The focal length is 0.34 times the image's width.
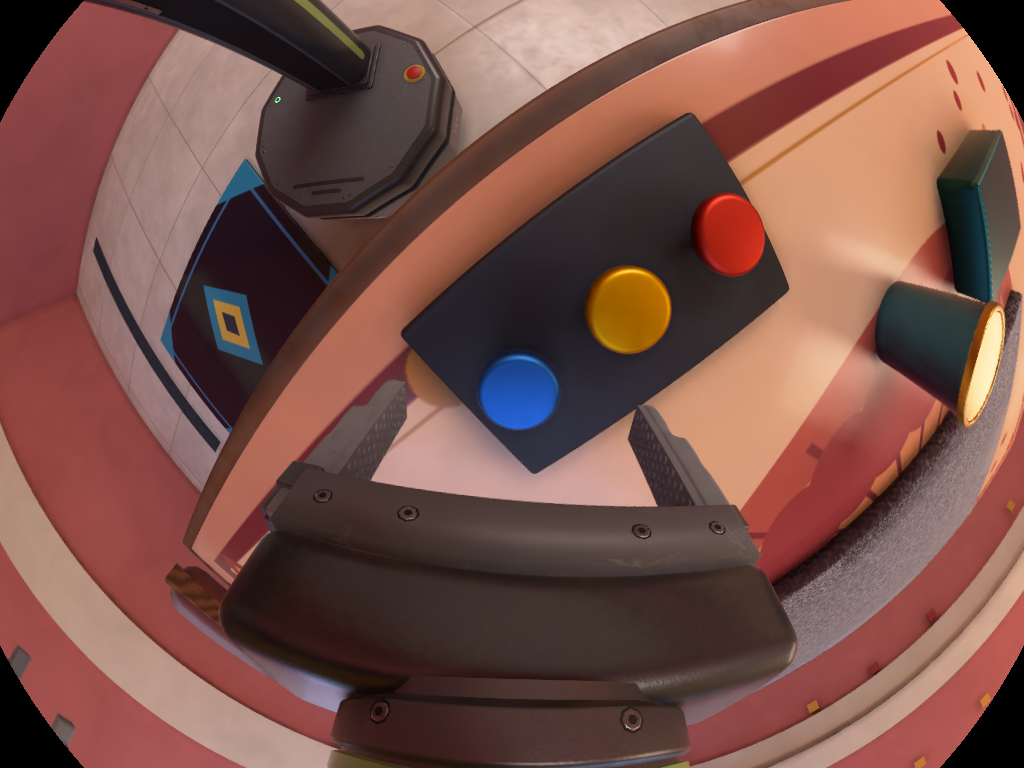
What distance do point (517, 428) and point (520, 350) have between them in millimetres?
42

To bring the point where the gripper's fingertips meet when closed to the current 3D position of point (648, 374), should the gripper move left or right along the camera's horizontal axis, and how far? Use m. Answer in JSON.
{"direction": "right", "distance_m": 0.078}

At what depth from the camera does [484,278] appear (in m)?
0.180

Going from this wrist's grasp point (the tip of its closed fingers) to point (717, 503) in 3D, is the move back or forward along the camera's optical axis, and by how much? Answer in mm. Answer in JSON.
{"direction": "back", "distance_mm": 70}

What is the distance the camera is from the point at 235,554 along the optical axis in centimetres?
35.1

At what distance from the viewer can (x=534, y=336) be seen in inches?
7.54

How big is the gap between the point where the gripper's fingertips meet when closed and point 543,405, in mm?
18

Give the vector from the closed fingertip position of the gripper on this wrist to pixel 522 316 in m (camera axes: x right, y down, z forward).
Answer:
(0.002, -0.050, 0.024)

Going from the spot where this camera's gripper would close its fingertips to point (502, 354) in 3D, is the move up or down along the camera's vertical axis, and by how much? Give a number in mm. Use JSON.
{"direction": "up", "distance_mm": 28}

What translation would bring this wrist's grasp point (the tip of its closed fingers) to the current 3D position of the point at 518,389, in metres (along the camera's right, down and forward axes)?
(-0.001, -0.010, 0.011)

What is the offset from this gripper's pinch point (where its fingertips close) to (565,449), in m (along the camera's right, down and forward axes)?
(0.031, 0.029, 0.057)

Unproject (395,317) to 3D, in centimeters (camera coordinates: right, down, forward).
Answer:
(-7.4, -4.2, 21.0)

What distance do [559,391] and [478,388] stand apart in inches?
1.62

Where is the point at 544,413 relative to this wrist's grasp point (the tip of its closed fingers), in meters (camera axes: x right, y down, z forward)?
(0.013, 0.002, 0.016)

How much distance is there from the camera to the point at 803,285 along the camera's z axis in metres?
0.185

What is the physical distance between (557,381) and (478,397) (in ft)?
0.135

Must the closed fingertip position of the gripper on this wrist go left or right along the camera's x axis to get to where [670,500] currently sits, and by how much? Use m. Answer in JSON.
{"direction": "right", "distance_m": 0.053}

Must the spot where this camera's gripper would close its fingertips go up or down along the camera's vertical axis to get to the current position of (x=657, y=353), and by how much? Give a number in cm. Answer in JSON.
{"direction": "up", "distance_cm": 3.1}

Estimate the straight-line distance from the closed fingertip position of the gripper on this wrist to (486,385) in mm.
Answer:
24

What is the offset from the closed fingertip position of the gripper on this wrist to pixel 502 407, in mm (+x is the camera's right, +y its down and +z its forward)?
(-9, -1, 15)
